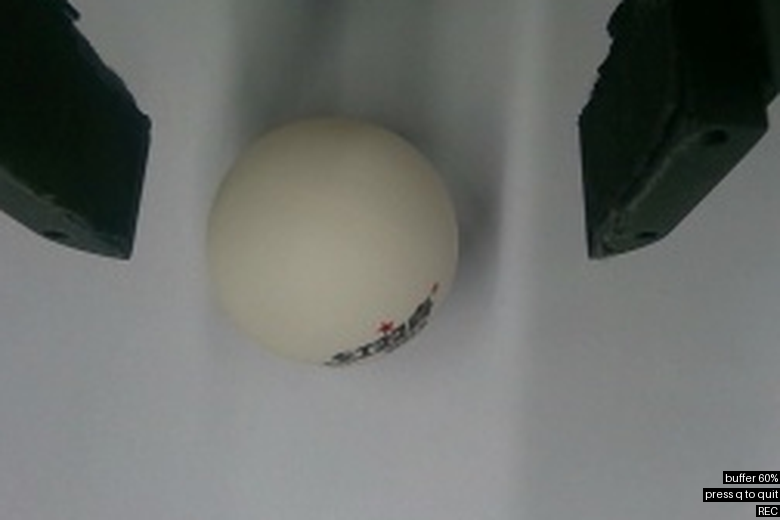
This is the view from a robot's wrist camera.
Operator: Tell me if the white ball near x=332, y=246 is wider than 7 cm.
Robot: No.
